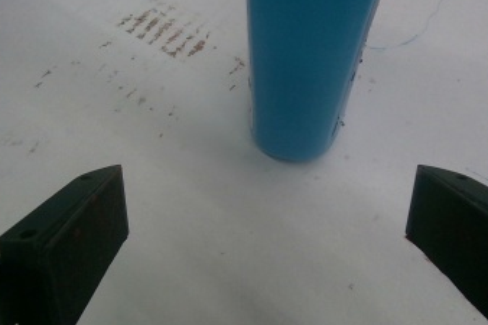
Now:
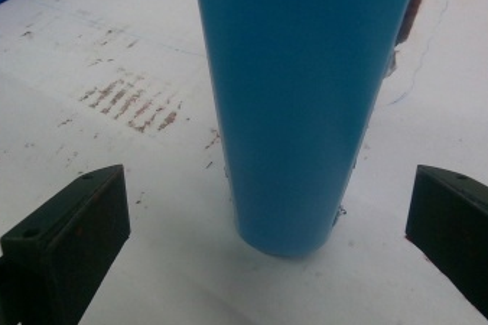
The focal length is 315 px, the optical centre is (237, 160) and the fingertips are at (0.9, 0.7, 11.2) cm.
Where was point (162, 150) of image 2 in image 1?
[191, 73]
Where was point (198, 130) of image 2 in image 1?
[224, 58]
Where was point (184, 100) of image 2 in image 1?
[211, 30]
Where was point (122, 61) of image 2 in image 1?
out of view
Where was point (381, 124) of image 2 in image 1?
[390, 63]
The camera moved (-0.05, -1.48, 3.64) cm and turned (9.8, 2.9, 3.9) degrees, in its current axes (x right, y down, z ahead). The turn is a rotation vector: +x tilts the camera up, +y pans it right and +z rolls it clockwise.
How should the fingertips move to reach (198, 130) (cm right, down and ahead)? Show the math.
Same point in image 1: (224, 58)
Lens distortion: small
With the camera's turn undone = (224, 58) rotated by (-9.8, -2.9, -3.9) degrees = (204, 116)
Disparity in y = 116 − 130 = -14 px
Pixels from centre = 116 − 160 = -44 px
Depth = (focal length × move down − pixels from centre × move ahead) ÷ disparity = (315 × (-1.48) − (-44) × 3.64) ÷ (-14) = (-466.2 − (-160.16)) ÷ (-14) = -306.04 ÷ (-14) = 21.9 cm
Right of the camera = (x − centre x) × depth ÷ focal length = (198 − 237) × 21.9 ÷ 315 = -2.7 cm
Down from the camera = (y − centre y) × depth ÷ focal length = (130 − 160) × 21.9 ÷ 315 = -2.1 cm
Offset = (right, down, depth) − fingertips = (-2.7, -2.1, 21.9) − (0.9, 0.7, 11.2) = (-3.6, -2.8, 10.7) cm
Between the fingers? no
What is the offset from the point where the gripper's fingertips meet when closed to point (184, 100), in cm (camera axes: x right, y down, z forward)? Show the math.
Same point in image 1: (211, 30)
Lens distortion: small
With the camera's turn undone = (211, 30) rotated by (-9.8, -2.9, -3.9) degrees = (190, 91)
Disparity in y = 91 − 100 = -9 px, too small to triangulate
Depth by eye ≈ 24.2 cm
Right of the camera = (x − centre x) × depth ÷ focal length = (184 − 237) × 24.2 ÷ 315 = -4.1 cm
Down from the camera = (y − centre y) × depth ÷ focal length = (100 − 160) × 24.2 ÷ 315 = -4.6 cm
Offset = (right, down, depth) − fingertips = (-4.1, -4.6, 24.2) − (0.9, 0.7, 11.2) = (-5.0, -5.3, 13.0) cm
Between the fingers? no
